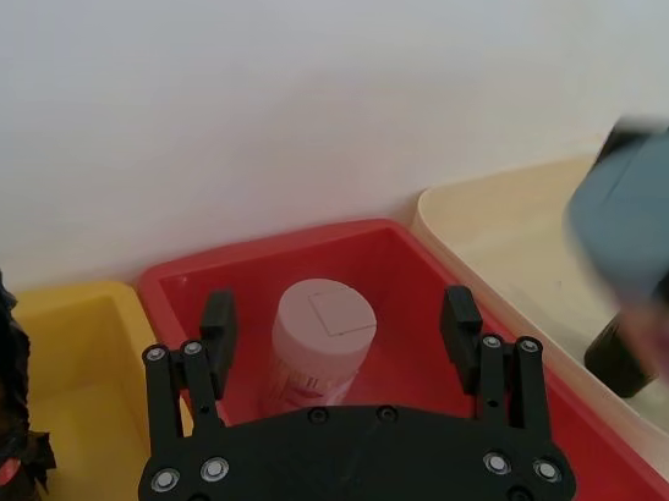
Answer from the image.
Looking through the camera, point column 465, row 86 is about 34.8 centimetres away.
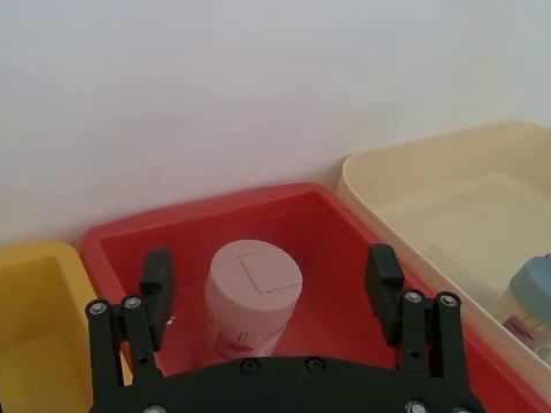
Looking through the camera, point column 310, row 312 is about 34.1 centimetres away.
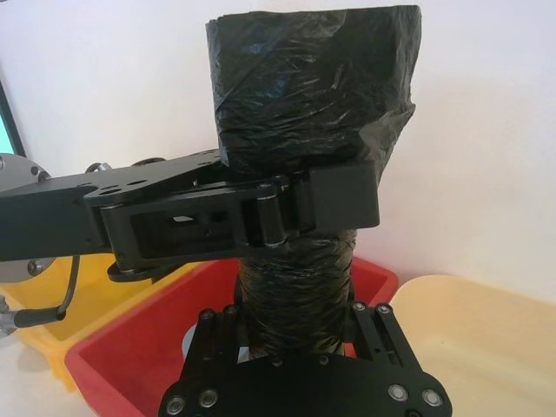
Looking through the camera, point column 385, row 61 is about 8.9 centimetres away.
